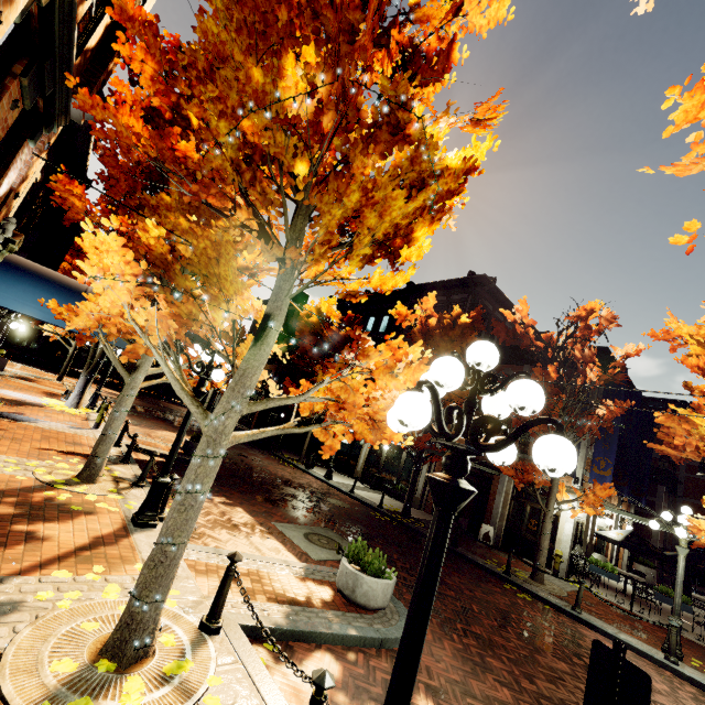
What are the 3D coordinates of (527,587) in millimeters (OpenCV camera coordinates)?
(5328, 7177, 10758)

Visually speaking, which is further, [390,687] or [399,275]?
[399,275]

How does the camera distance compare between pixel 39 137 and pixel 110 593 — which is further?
pixel 39 137

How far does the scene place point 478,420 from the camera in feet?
8.37

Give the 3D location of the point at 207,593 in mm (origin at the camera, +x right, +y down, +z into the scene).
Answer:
(-2071, 3441, 5039)

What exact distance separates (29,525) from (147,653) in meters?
3.28

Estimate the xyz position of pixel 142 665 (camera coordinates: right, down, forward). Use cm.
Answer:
(-203, 303, 341)

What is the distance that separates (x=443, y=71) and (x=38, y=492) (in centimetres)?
964

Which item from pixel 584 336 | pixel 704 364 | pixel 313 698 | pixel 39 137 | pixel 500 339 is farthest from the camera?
pixel 500 339

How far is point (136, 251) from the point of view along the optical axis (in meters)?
8.10

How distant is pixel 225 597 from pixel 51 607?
1.77m

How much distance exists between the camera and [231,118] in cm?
392

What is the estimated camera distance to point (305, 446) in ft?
75.7

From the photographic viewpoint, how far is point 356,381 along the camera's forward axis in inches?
167

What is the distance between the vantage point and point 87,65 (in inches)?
269

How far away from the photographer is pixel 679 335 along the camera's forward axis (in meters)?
11.3

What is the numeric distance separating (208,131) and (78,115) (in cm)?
545

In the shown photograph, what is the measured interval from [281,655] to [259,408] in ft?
7.82

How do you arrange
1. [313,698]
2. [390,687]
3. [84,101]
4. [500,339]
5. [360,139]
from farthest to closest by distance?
[500,339], [84,101], [360,139], [313,698], [390,687]

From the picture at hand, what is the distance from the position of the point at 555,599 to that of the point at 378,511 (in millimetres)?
7044

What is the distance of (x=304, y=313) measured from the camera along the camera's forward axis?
23.5 m

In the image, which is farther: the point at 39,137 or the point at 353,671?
the point at 39,137

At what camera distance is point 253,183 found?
4219 mm
